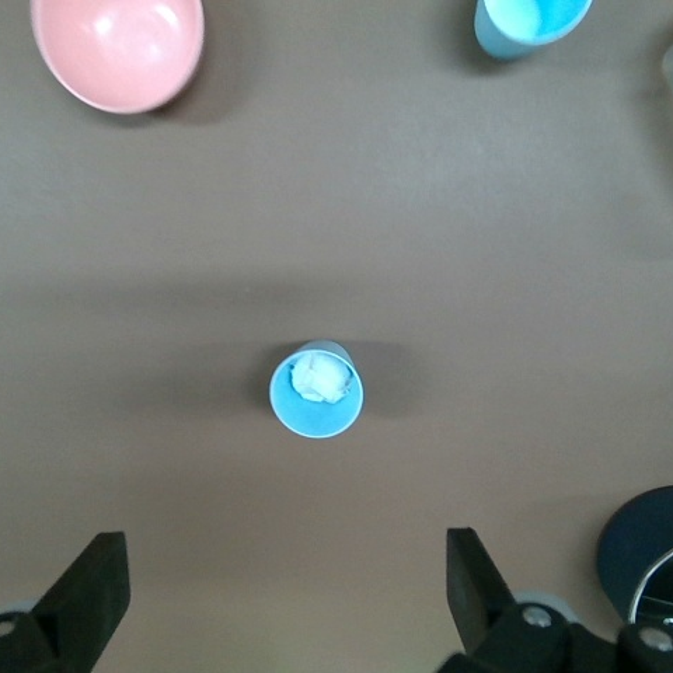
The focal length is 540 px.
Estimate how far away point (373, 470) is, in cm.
54.7
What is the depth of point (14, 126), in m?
0.491
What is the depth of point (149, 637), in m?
0.614
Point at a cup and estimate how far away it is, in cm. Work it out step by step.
Pixel: (310, 419)
Endpoints: (279, 417), (354, 367)
Apparent span = √((354 − 279)² + (417 − 367)²) = 90 px
Real span ≈ 8.7 cm
Depth = focal length × real span ÷ apparent span = 540 × 8.7 ÷ 90 = 52.2 cm
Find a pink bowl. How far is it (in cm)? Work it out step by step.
Pixel: (122, 55)
Endpoints: (42, 56), (199, 56)
Apparent span = 199 − 42 = 157 px
Real span ≈ 12.5 cm
Depth = focal length × real span ÷ apparent span = 540 × 12.5 ÷ 157 = 43.0 cm
